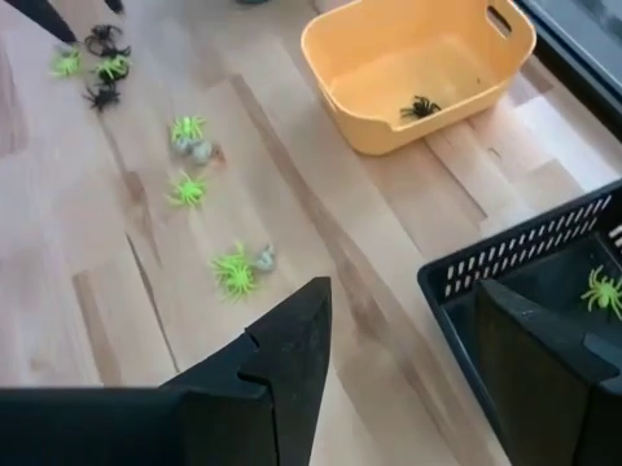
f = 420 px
Q1. How far is the orange tray at x=411, y=65 laterally from where the fingertips are (millimeters)?
A1. Right: 23 millimetres

Q2. For alignment with the black spider at x=420, y=106, what lateral step should the arm take (millimeters)?
A2. Right: 28 millimetres

Q3. Tell me the gap between the fingertips and the black tray at x=608, y=280. In millimeters, please.
A3. 221 millimetres

Q4. How much up or down, in tool terms, separates the jaws' aim from the orange tray at x=411, y=65 (millimeters)?
A4. Up: 60 millimetres

Q5. How much more must the gripper move forward for its fingers to be level with the black spider at x=420, y=106 (millimeters)?
A5. 250 millimetres

